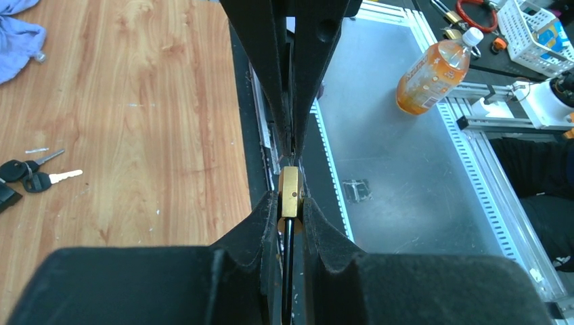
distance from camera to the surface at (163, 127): 19.0in.
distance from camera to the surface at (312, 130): 22.7in.
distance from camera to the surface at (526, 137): 37.8in.
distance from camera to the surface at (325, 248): 3.2in.
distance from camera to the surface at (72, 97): 17.9in.
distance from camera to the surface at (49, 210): 15.0in.
